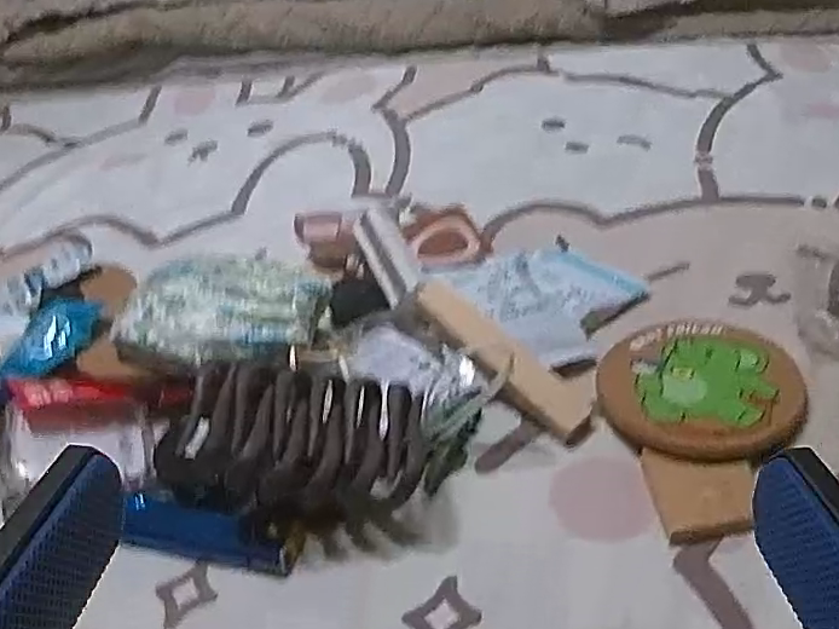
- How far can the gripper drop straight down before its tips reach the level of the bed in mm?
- About 137 millimeters
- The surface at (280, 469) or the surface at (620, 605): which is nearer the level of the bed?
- The surface at (620, 605)
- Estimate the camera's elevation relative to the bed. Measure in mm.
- About 236 millimeters
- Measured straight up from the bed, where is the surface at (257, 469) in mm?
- About 36 millimeters
